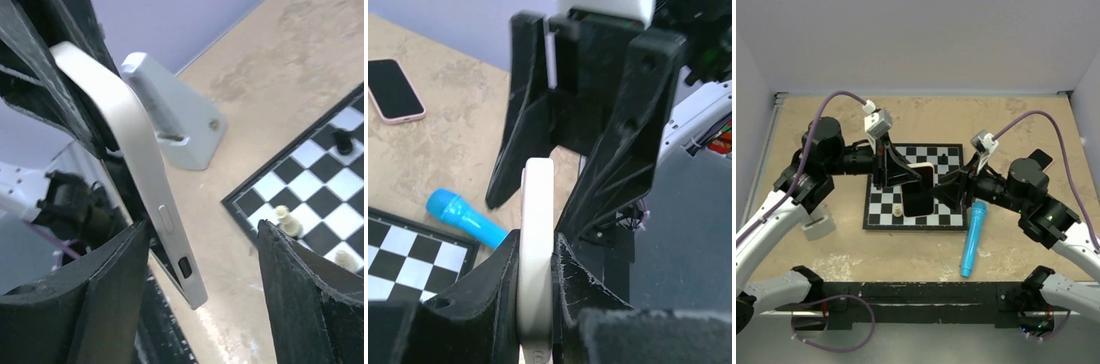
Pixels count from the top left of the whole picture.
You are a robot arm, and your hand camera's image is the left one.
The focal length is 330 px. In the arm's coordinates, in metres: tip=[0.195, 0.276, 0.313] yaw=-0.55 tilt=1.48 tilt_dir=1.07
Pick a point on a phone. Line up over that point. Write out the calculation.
Phone: at (137, 151)
Spot straight below the gripper: (199, 244)
Error right in the image ~ 0.004 m
Error up in the image ~ 0.006 m
Image right, in the arm's axes = (cos(yaw), sin(yaw)) = (cos(-0.55), sin(-0.55)) = (0.853, -0.523)
Image up, in the arm's axes = (-sin(yaw), cos(yaw)) = (0.523, 0.853)
Move = error right * image right + error up * image up = 0.004 * (0.853, -0.523) + 0.006 * (0.523, 0.853) = (0.007, 0.003) m
New position = tip + move = (0.195, 0.276) + (0.007, 0.003) = (0.202, 0.279) m
Length of the move = sqrt(0.007**2 + 0.003**2) = 0.008 m
Lined up to begin with (within 0.02 m)? 0.008 < 0.02, so yes
